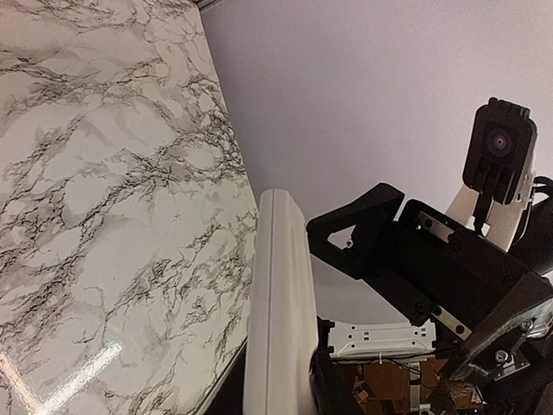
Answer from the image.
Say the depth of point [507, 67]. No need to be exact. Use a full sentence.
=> Looking through the camera, point [507, 67] is about 43 centimeters away.
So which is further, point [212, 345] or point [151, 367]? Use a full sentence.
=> From the camera's viewpoint, the farther of point [212, 345] and point [151, 367] is point [212, 345].
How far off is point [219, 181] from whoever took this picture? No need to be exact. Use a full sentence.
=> The camera sees point [219, 181] at a depth of 54 centimeters.
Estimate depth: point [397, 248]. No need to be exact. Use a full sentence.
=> The photo places point [397, 248] at a depth of 19 centimeters.
